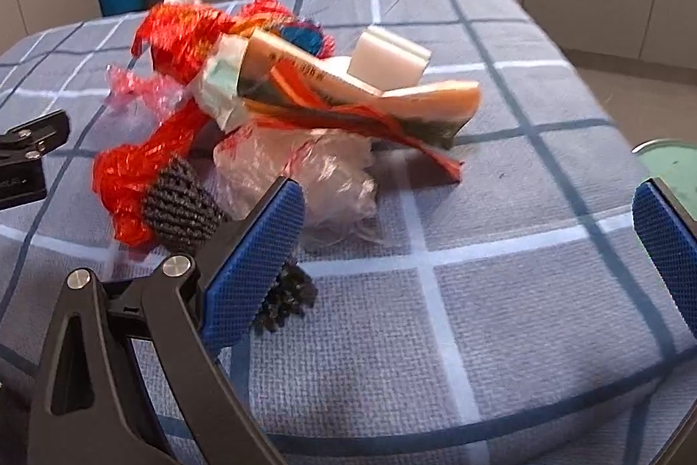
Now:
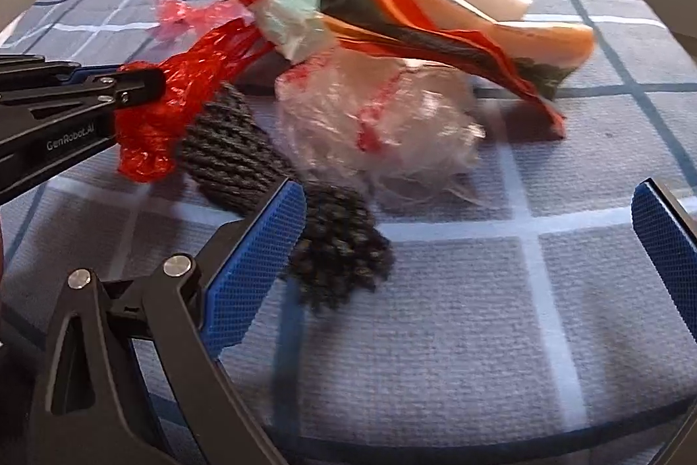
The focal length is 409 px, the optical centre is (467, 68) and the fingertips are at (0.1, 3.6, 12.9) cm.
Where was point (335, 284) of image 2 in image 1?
[271, 311]
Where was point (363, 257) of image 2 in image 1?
[289, 289]
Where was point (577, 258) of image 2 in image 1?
[467, 284]
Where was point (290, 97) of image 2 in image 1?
[224, 165]
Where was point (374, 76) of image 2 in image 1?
[286, 146]
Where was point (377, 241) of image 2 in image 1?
[300, 276]
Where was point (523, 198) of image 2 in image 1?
[421, 236]
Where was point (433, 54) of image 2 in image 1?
[332, 124]
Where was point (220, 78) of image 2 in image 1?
[170, 150]
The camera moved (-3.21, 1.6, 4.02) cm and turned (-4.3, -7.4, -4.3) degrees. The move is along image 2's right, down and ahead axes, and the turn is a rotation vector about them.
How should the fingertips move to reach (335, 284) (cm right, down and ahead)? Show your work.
Match in image 1: (271, 311)
Lens distortion: too large to triangulate
Depth by eye ≈ 14.0 cm
Right of the camera ≈ -5.2 cm
Down from the camera ≈ 8.6 cm
From the fingertips = (right, down, depth) - fingertips = (-5.2, 8.6, 14.0) - (0.1, 3.6, 12.9) = (-5.3, 5.0, 1.1) cm
Between the fingers? no
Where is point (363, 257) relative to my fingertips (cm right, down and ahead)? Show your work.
Match in image 1: (289, 289)
Lens distortion: too large to triangulate
Depth by eye ≈ 14.4 cm
Right of the camera ≈ -4.0 cm
Down from the camera ≈ 7.4 cm
From the fingertips = (right, down, depth) - fingertips = (-4.0, 7.4, 14.4) - (0.1, 3.6, 12.9) = (-4.1, 3.8, 1.5) cm
Between the fingers? no
